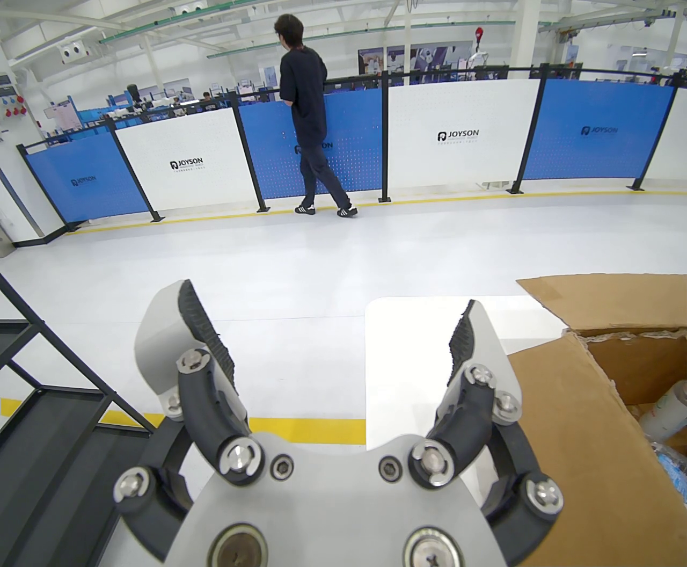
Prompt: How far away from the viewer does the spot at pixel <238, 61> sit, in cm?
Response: The camera is 453.6 cm from the spot at pixel <238, 61>.

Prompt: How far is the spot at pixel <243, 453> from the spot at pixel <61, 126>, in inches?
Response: It comes to 288.1 in.

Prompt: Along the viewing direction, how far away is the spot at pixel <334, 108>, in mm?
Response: 2287 mm, roughly.

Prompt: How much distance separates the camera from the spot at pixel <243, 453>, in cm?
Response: Its depth is about 5.8 cm.

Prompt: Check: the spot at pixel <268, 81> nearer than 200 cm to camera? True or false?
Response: false

